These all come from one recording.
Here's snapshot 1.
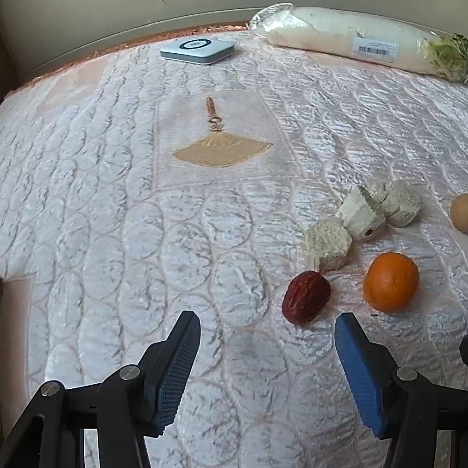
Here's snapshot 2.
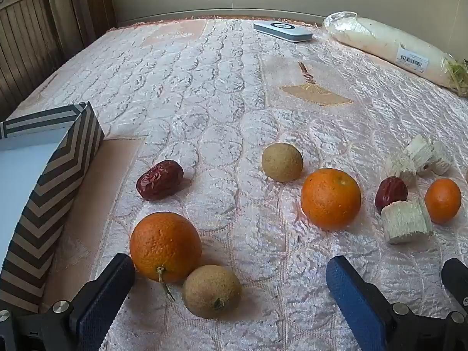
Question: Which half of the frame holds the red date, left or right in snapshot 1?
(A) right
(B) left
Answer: A

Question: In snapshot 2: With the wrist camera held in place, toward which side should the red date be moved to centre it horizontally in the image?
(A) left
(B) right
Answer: B

